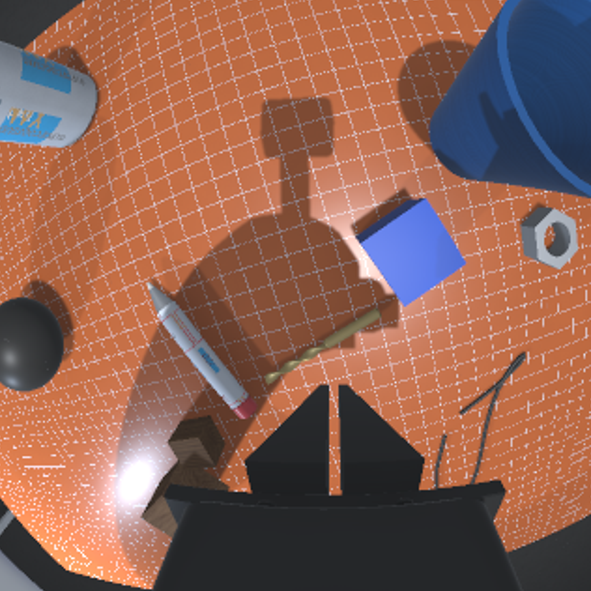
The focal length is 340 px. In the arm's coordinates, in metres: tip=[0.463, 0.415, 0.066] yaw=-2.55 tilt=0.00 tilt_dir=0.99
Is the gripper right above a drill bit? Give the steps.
Drill bit: pixel (328, 343)
Spot straight below the gripper: (333, 346)
Gap right in the picture ≈ -0.003 m
Gap up in the picture ≈ 0.002 m
Picture right, in the arm's axes = (cos(yaw), sin(yaw)) = (cos(-2.55), sin(-2.55)) = (-0.830, -0.558)
Picture up, in the arm's axes = (-sin(yaw), cos(yaw)) = (0.558, -0.830)
Move = gap right × picture right + gap up × picture up = -0.003 × (-0.830, -0.558) + 0.002 × (0.558, -0.830) = (0.004, 0.000) m
New position = tip + move = (0.463, 0.415) + (0.004, 0.000) = (0.467, 0.415) m
Length of the move = √(0.004² + 0.000²) = 0.004 m
Lined up (within 0.02 m)? 0.004 < 0.02, so yes
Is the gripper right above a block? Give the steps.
Block: pixel (412, 249)
Spot straight below the gripper: (333, 346)
Gap right in the picture ≈ 0.036 m
Gap up in the picture ≈ 0.060 m
Picture right, in the arm's axes = (cos(yaw), sin(yaw)) = (cos(-2.55), sin(-2.55)) = (-0.830, -0.558)
Picture up, in the arm's axes = (-sin(yaw), cos(yaw)) = (0.558, -0.830)
Move = gap right × picture right + gap up × picture up = 0.036 × (-0.830, -0.558) + 0.060 × (0.558, -0.830) = (0.004, -0.070) m
New position = tip + move = (0.463, 0.415) + (0.004, -0.070) = (0.467, 0.345) m
Length of the move = √(0.004² + (-0.070)²) = 0.070 m
Lined up (within 0.02 m)? 0.070 ≥ 0.02, so no
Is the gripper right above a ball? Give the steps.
Ball: pixel (23, 345)
Spot straight below the gripper: (333, 346)
Gap right in the picture ≈ -0.193 m
Gap up in the picture ≈ 0.016 m
Picture right, in the arm's axes = (cos(yaw), sin(yaw)) = (cos(-2.55), sin(-2.55)) = (-0.830, -0.558)
Picture up, in the arm's axes = (-sin(yaw), cos(yaw)) = (0.558, -0.830)
Move = gap right × picture right + gap up × picture up = -0.193 × (-0.830, -0.558) + 0.016 × (0.558, -0.830) = (0.169, 0.094) m
New position = tip + move = (0.463, 0.415) + (0.169, 0.094) = (0.632, 0.509) m
Length of the move = √(0.169² + 0.094²) = 0.193 m
Lined up (within 0.02 m)? 0.193 ≥ 0.02, so no
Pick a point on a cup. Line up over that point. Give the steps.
Cup: pixel (558, 98)
Spot straight below the gripper: (333, 346)
Gap right in the picture ≈ 0.104 m
Gap up in the picture ≈ 0.139 m
Picture right, in the arm's axes = (cos(yaw), sin(yaw)) = (cos(-2.55), sin(-2.55)) = (-0.830, -0.558)
Picture up, in the arm's axes = (-sin(yaw), cos(yaw)) = (0.558, -0.830)
Move = gap right × picture right + gap up × picture up = 0.104 × (-0.830, -0.558) + 0.139 × (0.558, -0.830) = (-0.009, -0.173) m
New position = tip + move = (0.463, 0.415) + (-0.009, -0.173) = (0.454, 0.242) m
Length of the move = √((-0.009)² + (-0.173)²) = 0.173 m
Lined up before moving (within 0.02 m)? 0.173 ≥ 0.02, so no
